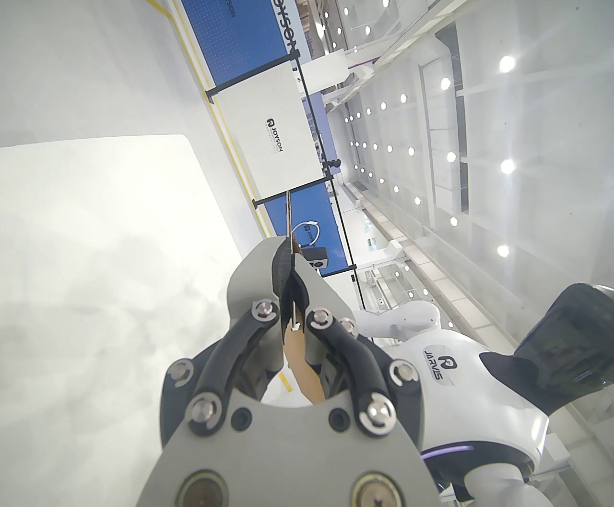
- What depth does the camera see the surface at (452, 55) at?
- ~3.88 m.
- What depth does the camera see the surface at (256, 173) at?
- ~3.24 m.
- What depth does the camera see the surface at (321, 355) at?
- ~0.08 m.
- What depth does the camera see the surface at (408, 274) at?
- ~6.48 m.
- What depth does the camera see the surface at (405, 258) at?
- ~6.76 m.
